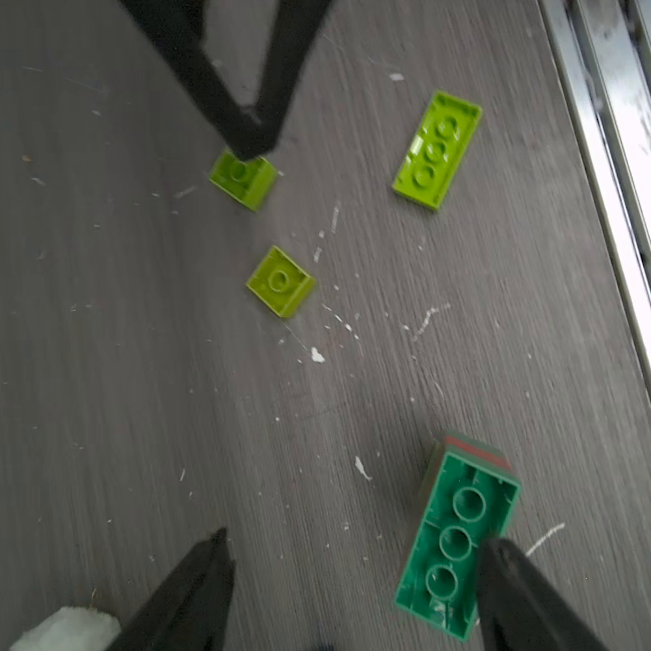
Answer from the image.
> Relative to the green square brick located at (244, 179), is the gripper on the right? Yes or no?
Yes.
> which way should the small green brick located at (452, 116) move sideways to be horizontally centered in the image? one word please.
Left.
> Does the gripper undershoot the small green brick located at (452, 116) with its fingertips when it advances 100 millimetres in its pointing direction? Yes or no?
Yes.
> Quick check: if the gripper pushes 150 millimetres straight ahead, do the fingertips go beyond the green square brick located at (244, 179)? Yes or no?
No.
